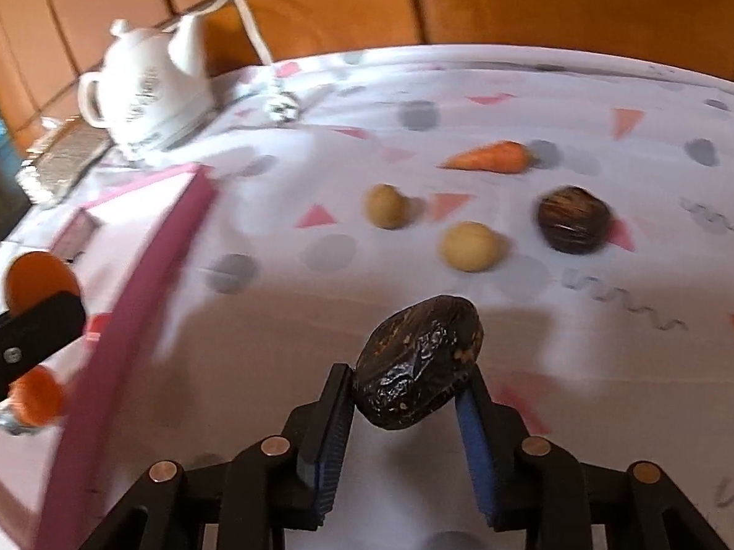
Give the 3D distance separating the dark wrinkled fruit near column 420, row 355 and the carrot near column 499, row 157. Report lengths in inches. ~6.9in
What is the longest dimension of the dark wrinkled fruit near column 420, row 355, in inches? I'd say 1.7in.
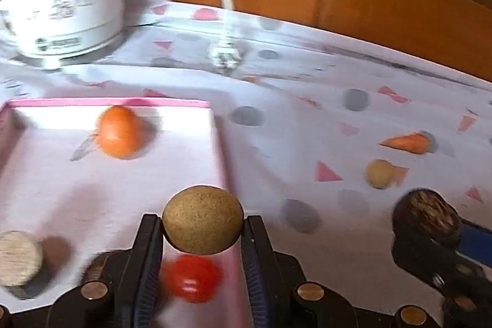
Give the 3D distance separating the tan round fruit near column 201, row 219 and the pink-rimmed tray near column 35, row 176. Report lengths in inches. ~7.4in
